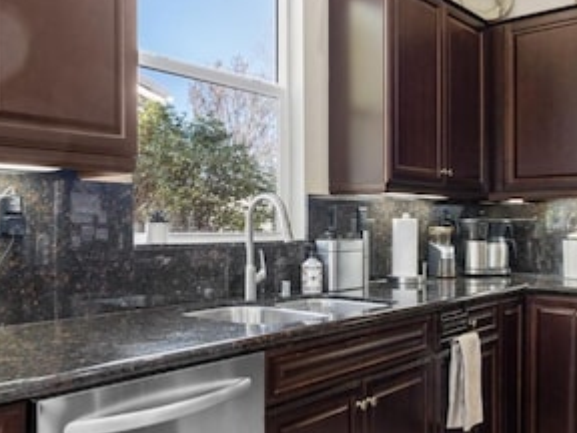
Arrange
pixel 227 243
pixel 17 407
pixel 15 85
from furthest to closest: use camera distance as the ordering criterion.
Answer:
pixel 227 243 > pixel 15 85 > pixel 17 407

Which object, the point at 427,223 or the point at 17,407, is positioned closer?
the point at 17,407

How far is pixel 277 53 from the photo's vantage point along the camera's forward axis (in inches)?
118

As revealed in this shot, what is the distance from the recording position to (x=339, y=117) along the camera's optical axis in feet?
10.1

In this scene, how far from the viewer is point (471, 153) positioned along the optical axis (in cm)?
354

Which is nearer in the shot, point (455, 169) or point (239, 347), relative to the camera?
point (239, 347)

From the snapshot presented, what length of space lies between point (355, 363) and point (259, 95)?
1365 millimetres

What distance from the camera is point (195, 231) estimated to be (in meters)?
2.55

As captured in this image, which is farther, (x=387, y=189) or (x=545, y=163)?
(x=545, y=163)

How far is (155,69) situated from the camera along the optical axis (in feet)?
7.94

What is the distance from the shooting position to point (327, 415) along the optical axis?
6.50 ft

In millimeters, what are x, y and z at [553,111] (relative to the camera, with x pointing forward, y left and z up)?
(3505, -1502, 593)

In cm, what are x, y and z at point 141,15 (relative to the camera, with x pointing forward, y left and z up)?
(237, 56, 76)

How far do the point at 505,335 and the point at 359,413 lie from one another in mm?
1268

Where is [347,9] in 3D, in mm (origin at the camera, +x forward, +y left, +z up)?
(3056, -291, 1014)

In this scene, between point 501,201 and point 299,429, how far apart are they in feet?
7.94

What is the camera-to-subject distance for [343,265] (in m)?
2.89

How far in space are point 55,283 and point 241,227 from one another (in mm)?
944

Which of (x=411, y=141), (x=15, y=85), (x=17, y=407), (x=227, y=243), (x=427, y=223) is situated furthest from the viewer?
(x=427, y=223)

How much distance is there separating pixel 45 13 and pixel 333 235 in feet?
5.79

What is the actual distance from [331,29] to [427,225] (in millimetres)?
1314

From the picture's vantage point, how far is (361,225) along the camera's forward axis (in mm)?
3235

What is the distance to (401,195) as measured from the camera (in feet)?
10.3
